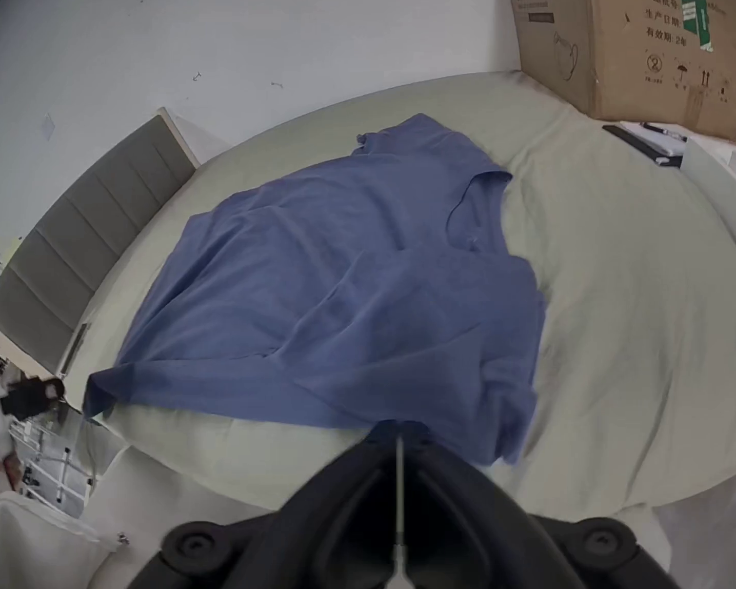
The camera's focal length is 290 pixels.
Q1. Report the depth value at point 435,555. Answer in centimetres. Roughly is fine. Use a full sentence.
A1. The range from the camera to point 435,555 is 6 cm.

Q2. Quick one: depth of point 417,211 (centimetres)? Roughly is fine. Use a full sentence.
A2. Point 417,211 sits 34 cm from the camera.

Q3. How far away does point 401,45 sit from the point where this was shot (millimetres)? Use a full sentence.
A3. Along the camera's viewing axis, point 401,45 is 796 mm out.

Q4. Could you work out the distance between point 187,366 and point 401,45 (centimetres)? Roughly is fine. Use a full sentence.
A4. The distance from point 187,366 to point 401,45 is 113 cm.

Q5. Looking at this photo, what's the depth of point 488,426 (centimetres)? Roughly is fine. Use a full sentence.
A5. Point 488,426 appears at a camera distance of 16 cm.

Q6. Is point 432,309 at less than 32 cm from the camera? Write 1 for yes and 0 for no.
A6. 1

